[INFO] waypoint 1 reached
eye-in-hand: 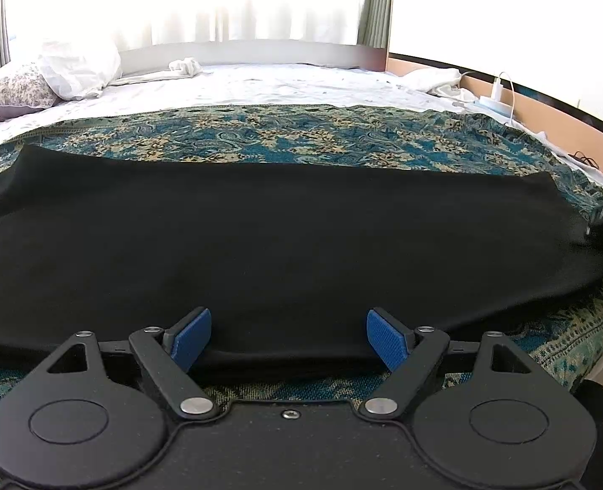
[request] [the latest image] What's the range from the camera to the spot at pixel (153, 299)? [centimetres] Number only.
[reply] 15.4
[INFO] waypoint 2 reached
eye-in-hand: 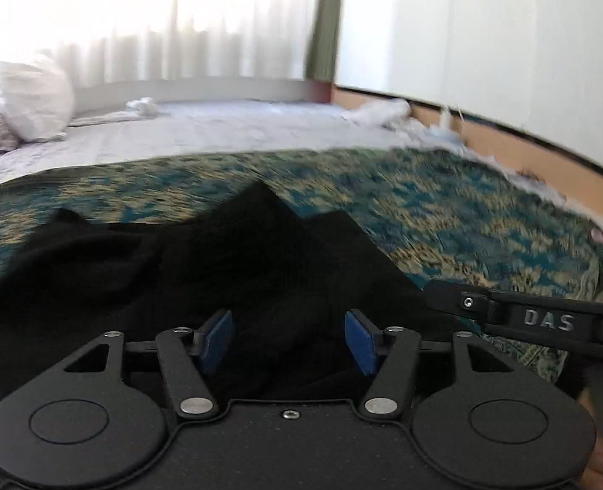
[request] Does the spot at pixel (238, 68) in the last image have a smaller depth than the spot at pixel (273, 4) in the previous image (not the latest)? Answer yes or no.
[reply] no
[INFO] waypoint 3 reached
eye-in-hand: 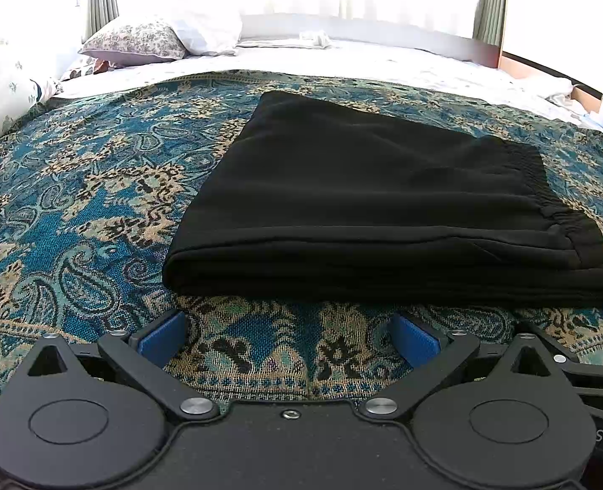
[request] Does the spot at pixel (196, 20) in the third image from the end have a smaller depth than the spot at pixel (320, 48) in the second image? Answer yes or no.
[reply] yes
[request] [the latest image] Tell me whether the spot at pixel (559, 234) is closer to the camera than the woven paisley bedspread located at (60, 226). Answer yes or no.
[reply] yes
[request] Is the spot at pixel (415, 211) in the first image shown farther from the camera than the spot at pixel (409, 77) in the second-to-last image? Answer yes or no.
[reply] no
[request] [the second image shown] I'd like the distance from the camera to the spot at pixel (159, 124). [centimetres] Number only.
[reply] 92.5
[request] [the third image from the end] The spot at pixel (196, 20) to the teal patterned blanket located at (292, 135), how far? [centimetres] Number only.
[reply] 139.4
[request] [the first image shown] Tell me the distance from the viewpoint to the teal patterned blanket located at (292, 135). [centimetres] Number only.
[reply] 43.6
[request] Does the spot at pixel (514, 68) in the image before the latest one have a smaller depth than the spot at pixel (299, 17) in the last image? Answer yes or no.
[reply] yes
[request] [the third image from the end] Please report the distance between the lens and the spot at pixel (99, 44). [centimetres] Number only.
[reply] 87.8
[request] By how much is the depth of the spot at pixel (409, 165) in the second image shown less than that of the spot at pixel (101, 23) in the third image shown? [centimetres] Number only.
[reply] 43.8
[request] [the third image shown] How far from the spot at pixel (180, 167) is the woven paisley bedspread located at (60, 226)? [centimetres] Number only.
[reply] 12.1
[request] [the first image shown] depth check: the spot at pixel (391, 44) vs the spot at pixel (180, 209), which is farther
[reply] spot at pixel (391, 44)
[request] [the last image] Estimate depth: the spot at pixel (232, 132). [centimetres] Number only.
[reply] 33.1
